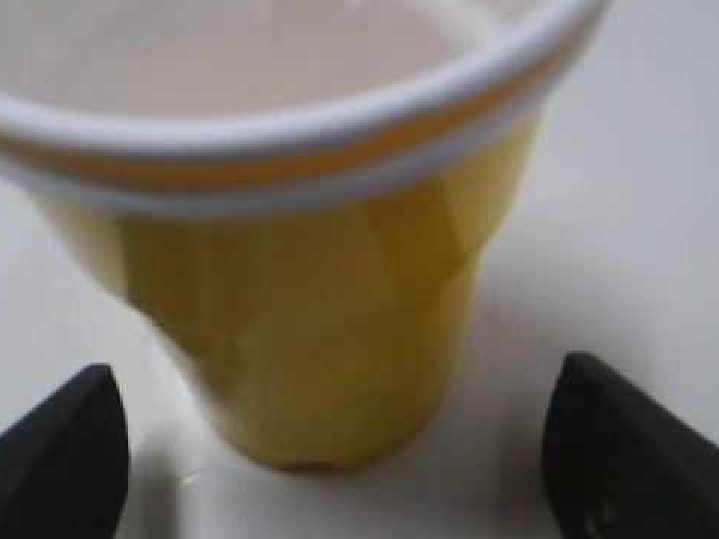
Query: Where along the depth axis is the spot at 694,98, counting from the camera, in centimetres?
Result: 15.6 cm.
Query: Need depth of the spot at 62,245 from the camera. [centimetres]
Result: 14.2 cm.
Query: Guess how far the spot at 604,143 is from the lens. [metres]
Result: 0.151 m.
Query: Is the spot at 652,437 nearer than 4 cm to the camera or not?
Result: No.
